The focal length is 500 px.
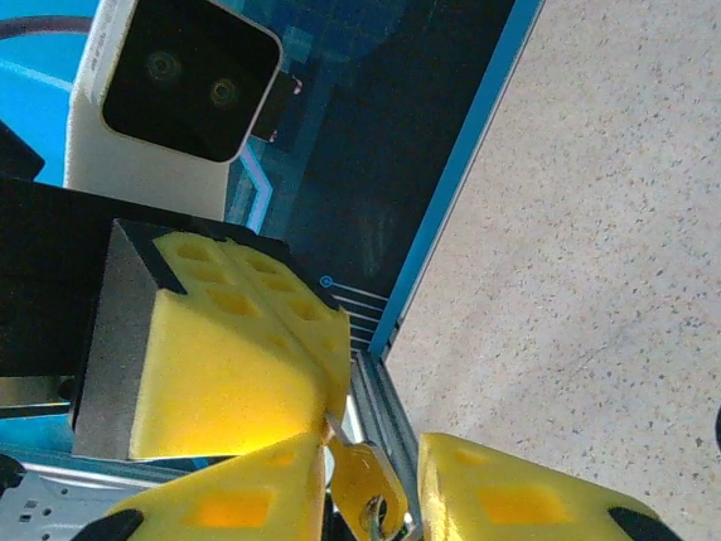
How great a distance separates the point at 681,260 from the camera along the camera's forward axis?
0.277 meters

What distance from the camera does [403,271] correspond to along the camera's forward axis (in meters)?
0.715

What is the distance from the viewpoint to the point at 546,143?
440 mm

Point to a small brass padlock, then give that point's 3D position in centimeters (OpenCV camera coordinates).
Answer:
(359, 478), at (0.0, 3.7, 8.6)

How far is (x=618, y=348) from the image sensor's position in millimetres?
301

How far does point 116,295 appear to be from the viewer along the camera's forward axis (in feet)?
0.367

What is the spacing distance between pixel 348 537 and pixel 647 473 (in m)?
0.274

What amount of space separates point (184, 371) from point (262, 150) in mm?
565

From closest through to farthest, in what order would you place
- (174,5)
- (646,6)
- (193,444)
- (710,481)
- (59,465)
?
1. (193,444)
2. (174,5)
3. (710,481)
4. (646,6)
5. (59,465)

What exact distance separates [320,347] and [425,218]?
604 mm

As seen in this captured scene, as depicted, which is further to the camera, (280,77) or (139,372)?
(280,77)

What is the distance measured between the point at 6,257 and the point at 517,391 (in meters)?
0.346

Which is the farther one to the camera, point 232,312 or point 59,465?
point 59,465

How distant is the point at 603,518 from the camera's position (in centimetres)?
6.0

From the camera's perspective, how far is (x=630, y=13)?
38.2cm

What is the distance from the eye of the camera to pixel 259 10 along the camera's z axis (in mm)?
567

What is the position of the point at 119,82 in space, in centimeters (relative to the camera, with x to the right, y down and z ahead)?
(-6.2, -4.8, 12.6)

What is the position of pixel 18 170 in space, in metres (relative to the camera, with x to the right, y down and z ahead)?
(-0.128, -0.037, 0.183)
